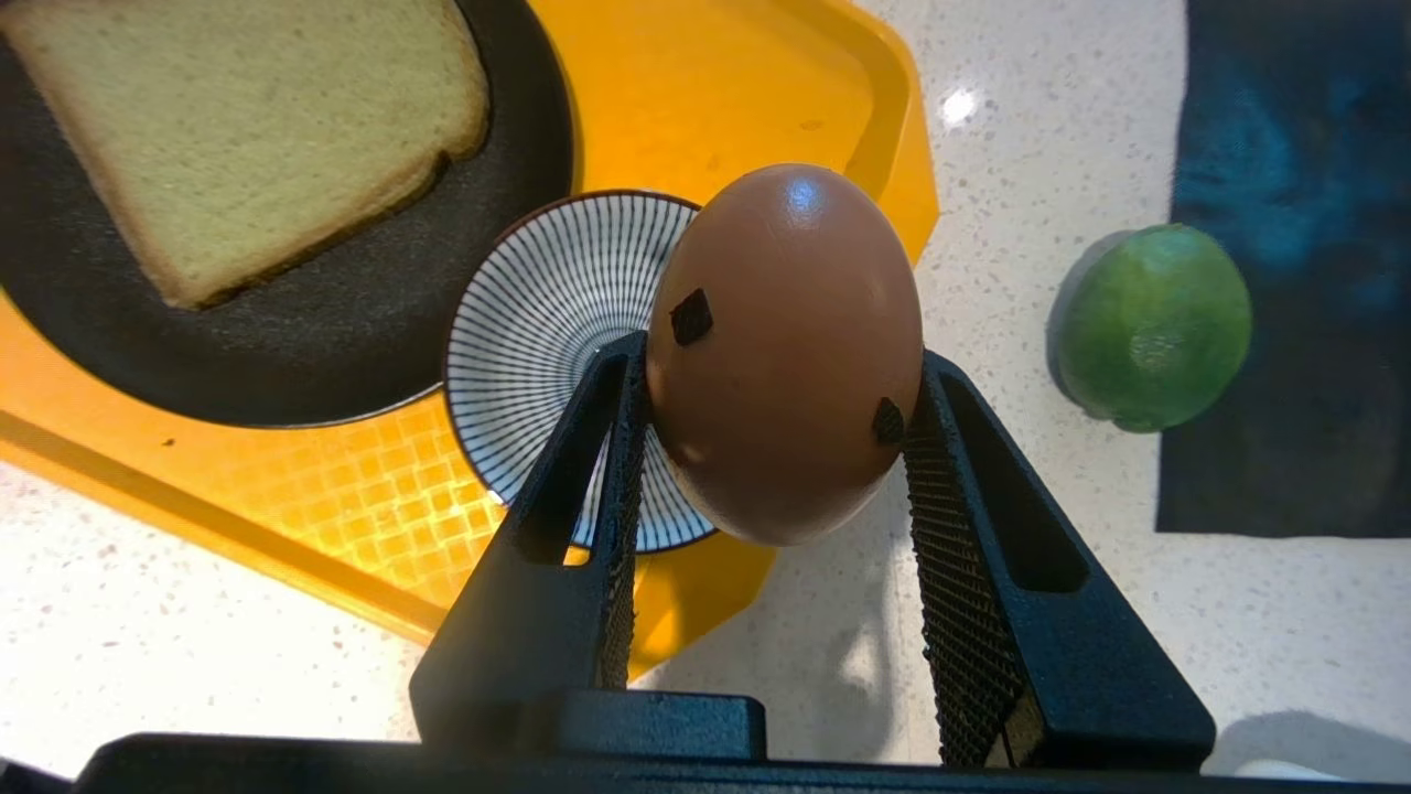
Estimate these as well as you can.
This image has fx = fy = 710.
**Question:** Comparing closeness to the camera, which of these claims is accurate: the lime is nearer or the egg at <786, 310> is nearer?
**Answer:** the egg is nearer

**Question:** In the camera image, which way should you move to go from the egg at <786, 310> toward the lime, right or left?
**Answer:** right

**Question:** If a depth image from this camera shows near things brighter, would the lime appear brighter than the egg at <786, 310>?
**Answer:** no

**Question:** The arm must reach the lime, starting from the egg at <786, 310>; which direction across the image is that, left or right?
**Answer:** right

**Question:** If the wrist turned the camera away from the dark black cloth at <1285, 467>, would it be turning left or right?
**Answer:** left

